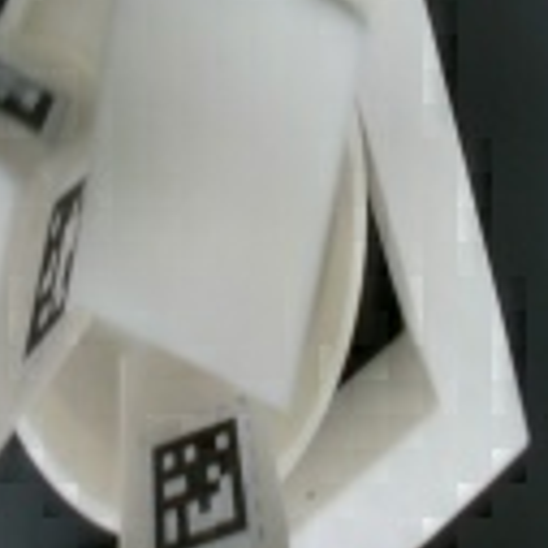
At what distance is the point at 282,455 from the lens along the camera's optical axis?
0.186 metres

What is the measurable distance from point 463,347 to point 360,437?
32mm

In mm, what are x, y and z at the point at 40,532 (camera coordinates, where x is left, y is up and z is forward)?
(74, -46, 213)

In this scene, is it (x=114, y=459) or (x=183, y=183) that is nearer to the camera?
(x=183, y=183)

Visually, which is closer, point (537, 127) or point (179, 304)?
point (179, 304)

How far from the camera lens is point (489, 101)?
21.0 cm

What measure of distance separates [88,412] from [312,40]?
0.116 meters

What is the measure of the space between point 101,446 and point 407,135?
9.6cm

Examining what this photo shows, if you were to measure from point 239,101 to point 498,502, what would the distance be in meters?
0.169

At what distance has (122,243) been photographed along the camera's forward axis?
0.101 meters

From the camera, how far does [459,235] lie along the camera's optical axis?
186mm

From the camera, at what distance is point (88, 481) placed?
184 millimetres

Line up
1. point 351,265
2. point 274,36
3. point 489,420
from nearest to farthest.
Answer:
point 274,36
point 351,265
point 489,420

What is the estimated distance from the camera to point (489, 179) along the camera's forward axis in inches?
8.47

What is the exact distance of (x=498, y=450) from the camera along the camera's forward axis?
0.654 feet

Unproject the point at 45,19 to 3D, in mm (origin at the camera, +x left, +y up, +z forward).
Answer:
(59, 37, 173)

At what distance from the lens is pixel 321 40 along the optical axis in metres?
0.099

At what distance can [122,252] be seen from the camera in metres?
0.101

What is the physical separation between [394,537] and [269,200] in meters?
0.114

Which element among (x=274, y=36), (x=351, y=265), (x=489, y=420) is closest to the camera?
(x=274, y=36)

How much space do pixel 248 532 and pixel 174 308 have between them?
0.162 feet

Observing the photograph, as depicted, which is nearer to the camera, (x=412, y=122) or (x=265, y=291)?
(x=265, y=291)

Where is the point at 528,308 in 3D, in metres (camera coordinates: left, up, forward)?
(-0.081, -0.006, 0.225)
